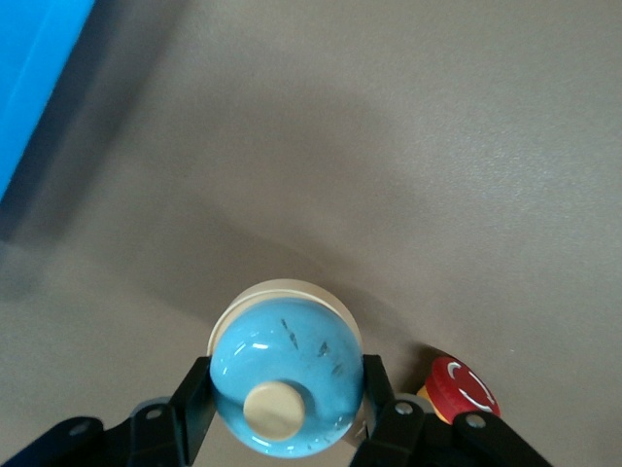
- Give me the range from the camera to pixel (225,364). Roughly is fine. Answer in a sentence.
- The estimated depth of pixel (225,364) from the camera is 5in.
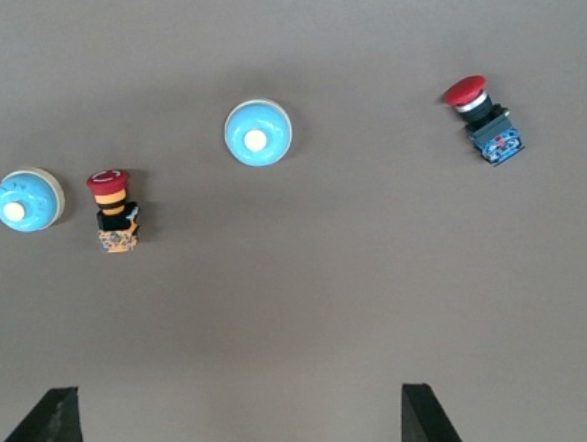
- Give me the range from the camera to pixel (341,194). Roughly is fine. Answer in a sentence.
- The estimated depth of pixel (341,194) from the camera is 21in.
